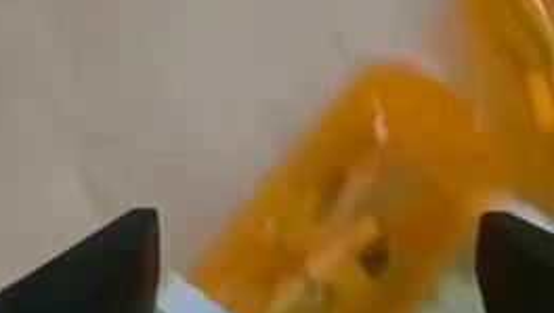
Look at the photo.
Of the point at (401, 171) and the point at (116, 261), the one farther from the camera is the point at (401, 171).
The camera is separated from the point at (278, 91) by 17 centimetres.
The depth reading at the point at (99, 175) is 16 centimetres.
